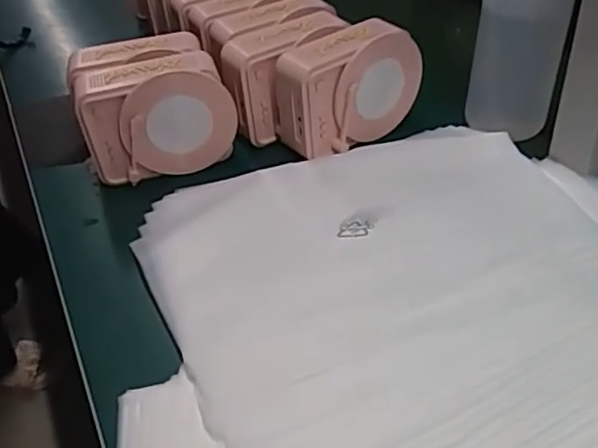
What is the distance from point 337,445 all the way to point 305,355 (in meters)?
0.069

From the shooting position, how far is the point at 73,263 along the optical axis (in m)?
0.499

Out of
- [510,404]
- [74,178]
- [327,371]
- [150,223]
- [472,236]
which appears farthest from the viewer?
[74,178]

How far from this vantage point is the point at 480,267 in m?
0.430

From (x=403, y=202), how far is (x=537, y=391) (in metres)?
0.210

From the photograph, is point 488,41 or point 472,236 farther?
point 488,41

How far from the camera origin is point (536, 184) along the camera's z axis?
502 mm

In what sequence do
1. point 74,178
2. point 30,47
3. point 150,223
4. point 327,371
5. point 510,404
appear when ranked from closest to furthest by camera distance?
point 510,404
point 327,371
point 150,223
point 74,178
point 30,47

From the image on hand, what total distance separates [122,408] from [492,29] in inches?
16.70

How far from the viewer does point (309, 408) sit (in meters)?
0.352

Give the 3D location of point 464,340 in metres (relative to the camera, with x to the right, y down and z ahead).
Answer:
(0.102, 0.072, 0.379)

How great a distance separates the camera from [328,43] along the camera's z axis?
21.55 inches

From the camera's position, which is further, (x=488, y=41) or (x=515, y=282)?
(x=488, y=41)

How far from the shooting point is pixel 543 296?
1.305ft

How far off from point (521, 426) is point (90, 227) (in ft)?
1.245

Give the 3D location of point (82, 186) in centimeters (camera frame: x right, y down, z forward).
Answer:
(-20.4, -3.5, 58.0)

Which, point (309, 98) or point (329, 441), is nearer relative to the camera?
point (329, 441)

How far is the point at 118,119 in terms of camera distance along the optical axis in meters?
0.529

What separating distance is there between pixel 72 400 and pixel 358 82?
3.538 feet

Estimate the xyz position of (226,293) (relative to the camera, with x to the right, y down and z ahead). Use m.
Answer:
(-0.052, 0.050, 0.438)

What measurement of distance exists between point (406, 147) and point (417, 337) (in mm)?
235

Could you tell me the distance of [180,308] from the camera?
434 millimetres

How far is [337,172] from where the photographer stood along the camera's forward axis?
1.827 feet
